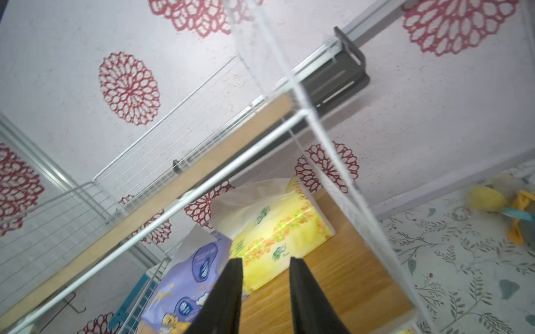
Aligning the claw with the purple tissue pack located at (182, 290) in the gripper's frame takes 0.110 m to the left and 0.162 m down.
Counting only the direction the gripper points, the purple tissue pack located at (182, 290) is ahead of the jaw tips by 0.087 m.
